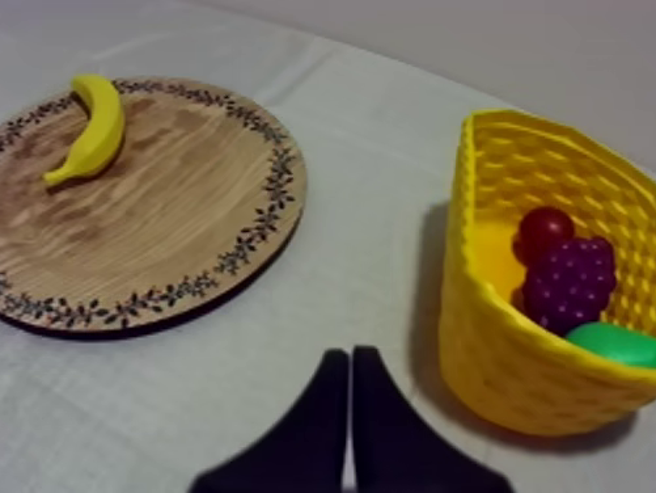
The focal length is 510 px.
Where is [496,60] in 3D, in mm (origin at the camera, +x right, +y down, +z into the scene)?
(205, -230, 575)

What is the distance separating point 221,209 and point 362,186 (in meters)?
0.121

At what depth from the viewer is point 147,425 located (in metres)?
0.257

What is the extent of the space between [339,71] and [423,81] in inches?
4.09

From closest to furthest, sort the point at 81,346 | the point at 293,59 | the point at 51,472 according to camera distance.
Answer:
1. the point at 51,472
2. the point at 81,346
3. the point at 293,59

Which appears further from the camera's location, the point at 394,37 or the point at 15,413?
the point at 394,37

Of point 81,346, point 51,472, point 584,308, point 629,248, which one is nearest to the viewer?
point 51,472

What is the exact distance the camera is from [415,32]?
594 mm

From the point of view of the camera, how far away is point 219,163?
41.7cm

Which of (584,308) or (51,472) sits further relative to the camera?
(584,308)

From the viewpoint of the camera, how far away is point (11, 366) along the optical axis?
26.2 centimetres

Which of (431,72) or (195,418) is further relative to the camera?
(431,72)

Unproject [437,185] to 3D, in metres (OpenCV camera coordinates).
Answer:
(0.098, -0.055, 0.447)

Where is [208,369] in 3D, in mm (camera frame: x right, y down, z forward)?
(-71, 72, 289)

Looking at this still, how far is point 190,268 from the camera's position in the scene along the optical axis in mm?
328

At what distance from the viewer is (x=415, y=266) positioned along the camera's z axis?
0.373 meters

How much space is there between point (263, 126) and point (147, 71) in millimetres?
177

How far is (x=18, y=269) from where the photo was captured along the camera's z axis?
0.305 metres

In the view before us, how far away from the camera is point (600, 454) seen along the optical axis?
0.280 meters

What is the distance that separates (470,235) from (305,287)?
133mm

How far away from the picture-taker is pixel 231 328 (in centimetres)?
31.2

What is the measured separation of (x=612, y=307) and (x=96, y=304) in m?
0.369

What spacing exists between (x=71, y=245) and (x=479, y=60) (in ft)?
1.653
